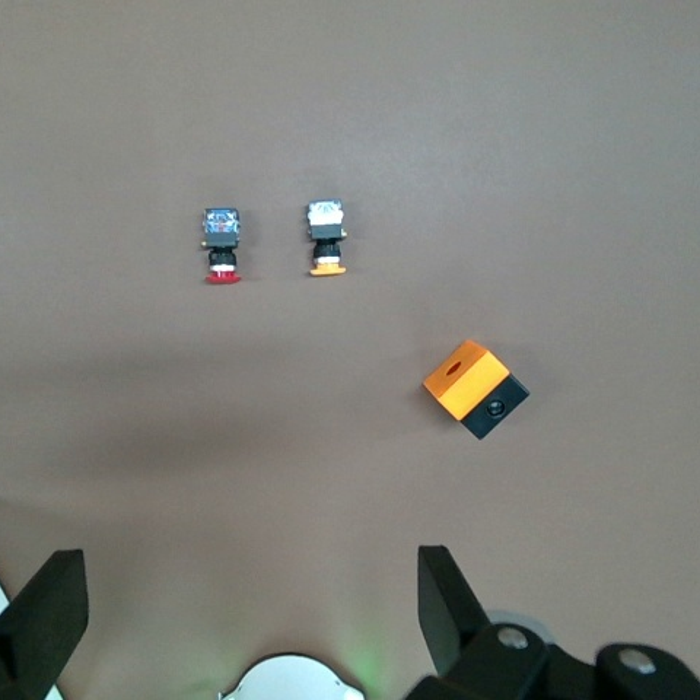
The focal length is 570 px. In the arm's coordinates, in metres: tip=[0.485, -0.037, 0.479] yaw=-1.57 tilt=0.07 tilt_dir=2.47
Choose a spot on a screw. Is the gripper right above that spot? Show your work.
Screw: at (633, 659)
Spot straight below the gripper: (295, 331)
Offset right in the image ~ 0.072 m
Offset up in the image ~ 0.018 m, after correcting for the viewing angle (in raw pixels, the point is below the landing spot)
Image right, in the arm's axes = (cos(yaw), sin(yaw)) = (cos(-1.57), sin(-1.57)) = (0.001, -1.000)
Image up, in the arm's axes = (-sin(yaw), cos(yaw)) = (1.000, 0.001)
Move = offset right * image right + offset up * image up = 0.072 * (0.001, -1.000) + 0.018 * (1.000, 0.001) = (0.018, -0.072) m
Target = tip + move = (0.485, -0.037) + (0.018, -0.072) = (0.503, -0.109) m
Distance to move = sqrt(0.018**2 + (-0.072)**2) = 0.074 m
Lined up (within 0.02 m)? 0.074 >= 0.02, so no
